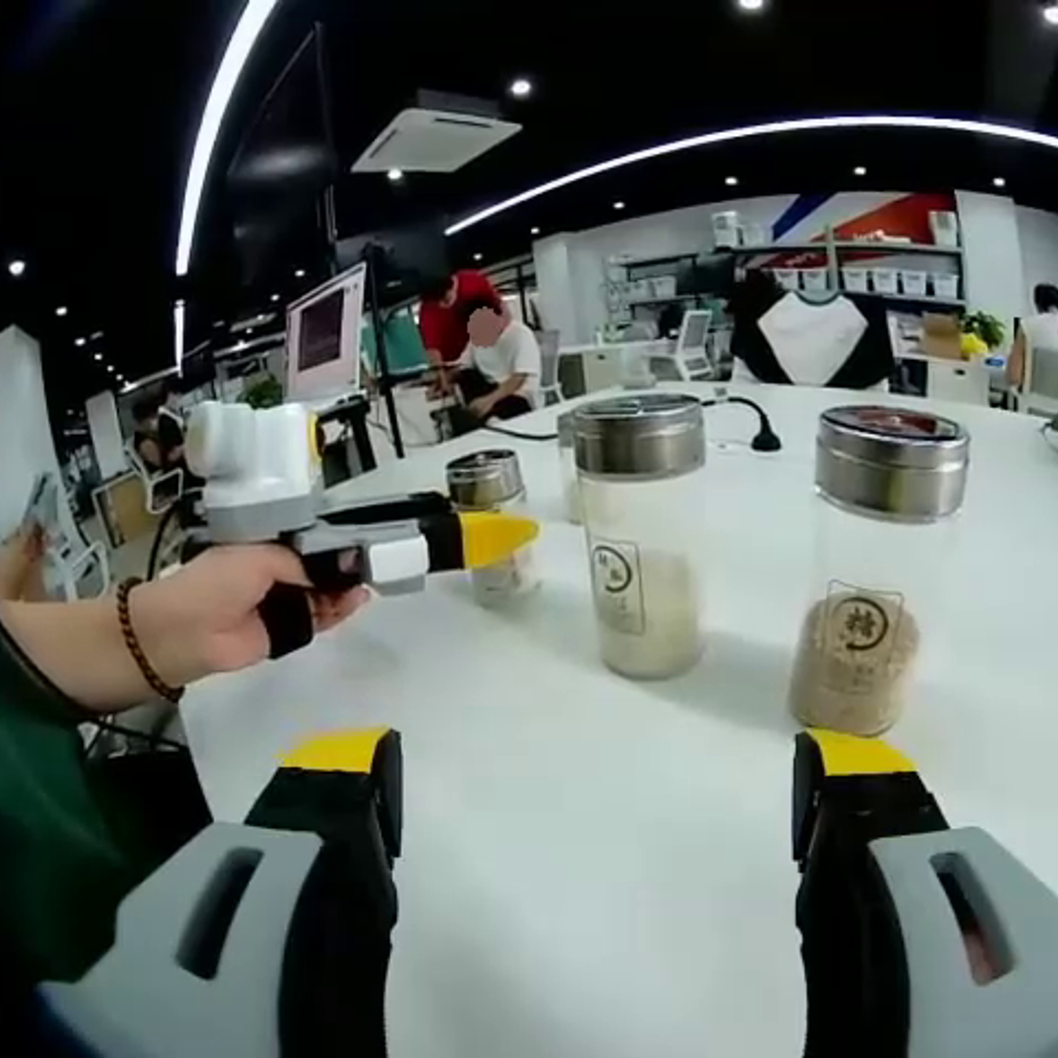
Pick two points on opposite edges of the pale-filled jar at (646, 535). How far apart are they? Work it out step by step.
Physical size ~ 4.4 cm
Endpoints: (585, 535), (695, 535)
Size in pixels = 695 - 585 = 110 px
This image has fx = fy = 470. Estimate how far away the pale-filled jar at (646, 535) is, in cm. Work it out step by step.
Depth = focal length * physical size / size in pixels = 470 * 4.4 / 110 = 18.8 cm
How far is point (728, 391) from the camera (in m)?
0.973
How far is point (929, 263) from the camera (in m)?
3.152
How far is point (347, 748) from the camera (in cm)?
8.8
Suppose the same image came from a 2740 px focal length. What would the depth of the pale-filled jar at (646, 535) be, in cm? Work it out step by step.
Depth = focal length * physical size / size in pixels = 2740 * 4.4 / 110 = 109.6 cm
